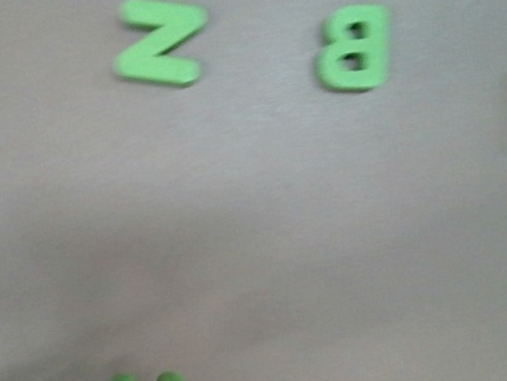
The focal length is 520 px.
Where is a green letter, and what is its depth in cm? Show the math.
Pixel: (175, 21)
Endpoints: (155, 81), (165, 2)
Apparent size = √((165 − 155)² + (81 − 2)²) = 80 px
True size ≈ 3.1 cm
Distance from the camera = focal length × true size / apparent size = 520 × 3.1 / 80 = 20.1 cm
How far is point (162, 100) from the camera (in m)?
0.208
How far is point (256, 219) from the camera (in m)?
0.213
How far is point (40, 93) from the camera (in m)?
0.208
